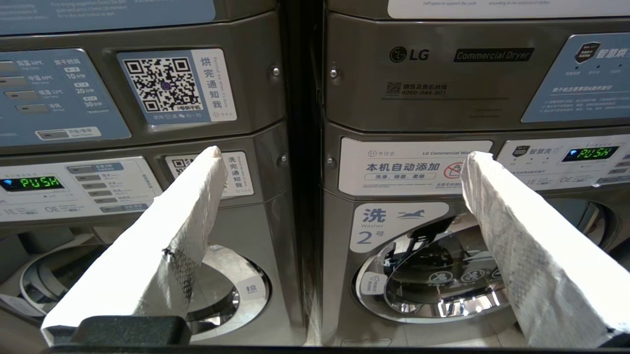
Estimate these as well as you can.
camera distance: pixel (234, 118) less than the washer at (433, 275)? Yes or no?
yes
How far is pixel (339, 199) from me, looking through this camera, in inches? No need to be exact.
From the lens, pixel (339, 199) is about 19 in away.
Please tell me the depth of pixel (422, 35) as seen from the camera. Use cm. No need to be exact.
In this image, the depth of pixel (422, 35) is roughly 30 cm.
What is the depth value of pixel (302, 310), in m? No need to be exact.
Pixel (302, 310) appears at a camera distance of 0.88 m.
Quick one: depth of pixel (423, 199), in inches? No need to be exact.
The range from the camera to pixel (423, 199) is 19 in.
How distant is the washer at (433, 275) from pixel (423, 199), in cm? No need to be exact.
Straight-line distance, pixel (423, 199) to the washer at (433, 275): 31 cm.
